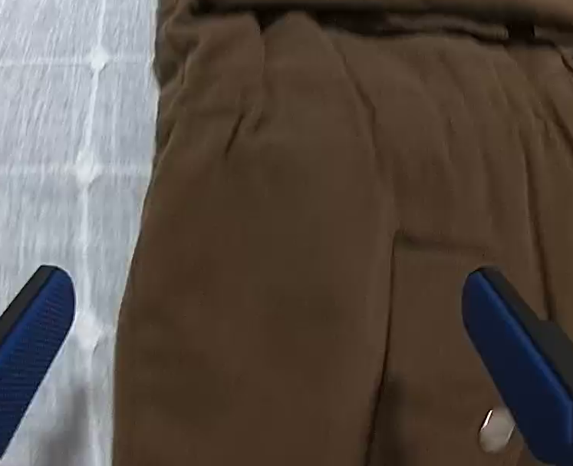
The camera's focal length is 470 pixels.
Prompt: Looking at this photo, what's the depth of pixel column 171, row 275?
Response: 15.7 cm

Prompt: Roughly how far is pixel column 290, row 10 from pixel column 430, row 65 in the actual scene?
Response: 7.6 cm

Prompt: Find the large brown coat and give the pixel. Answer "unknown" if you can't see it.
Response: column 438, row 133

